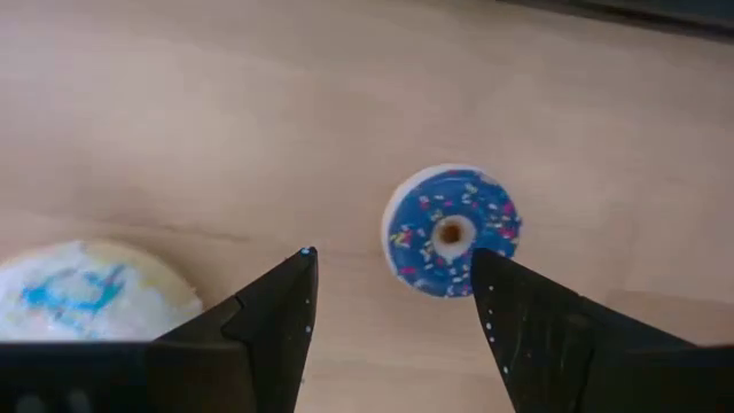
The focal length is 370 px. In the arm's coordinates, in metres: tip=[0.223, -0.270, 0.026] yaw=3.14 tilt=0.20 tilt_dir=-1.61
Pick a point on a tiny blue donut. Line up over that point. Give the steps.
Tiny blue donut: at (450, 216)
Going straight down, the gripper lands at: (394, 249)
Offset right in the image ≈ 0.019 m
Offset up in the image ≈ 0.011 m
Image right, in the arm's axes = (cos(yaw), sin(yaw)) = (cos(3.14), sin(3.14)) = (-1.000, 0.002)
Image up, in the arm's axes = (-sin(yaw), cos(yaw)) = (-0.002, -1.000)
Move = offset right × image right + offset up × image up = 0.019 × (-1.000, 0.002) + 0.011 × (-0.002, -1.000) = (-0.019, -0.011) m
Target = tip + move = (0.223, -0.270) + (-0.019, -0.011) = (0.204, -0.281) m
Length of the move = √((-0.019)² + (-0.011)²) = 0.022 m
Lined up already (within 0.02 m)? 0.022 ≥ 0.02, so no
